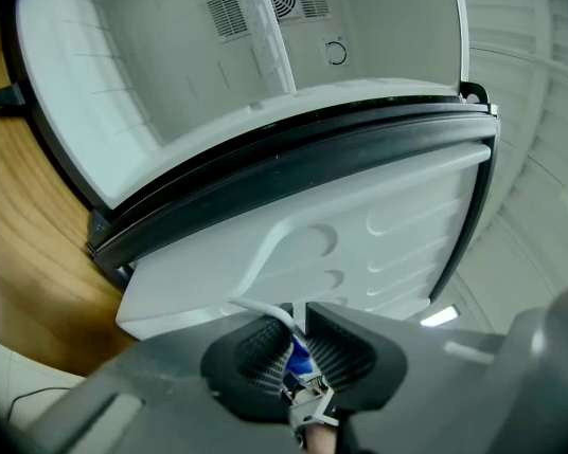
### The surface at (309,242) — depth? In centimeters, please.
13.5 centimeters

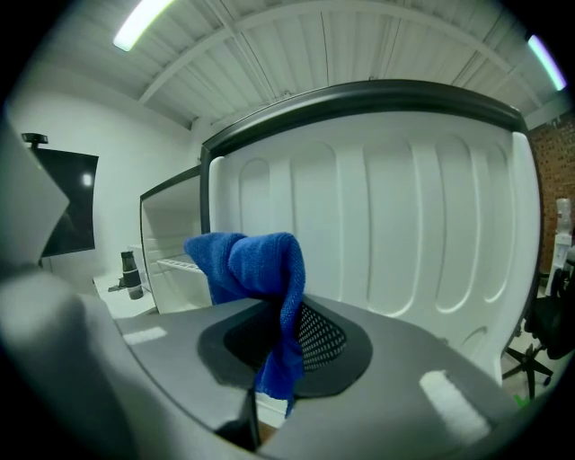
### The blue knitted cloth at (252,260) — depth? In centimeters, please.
8.7 centimeters

